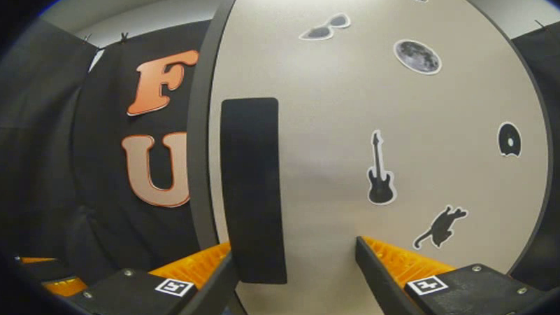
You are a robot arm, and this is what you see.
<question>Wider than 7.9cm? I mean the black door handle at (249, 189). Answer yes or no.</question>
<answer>No</answer>
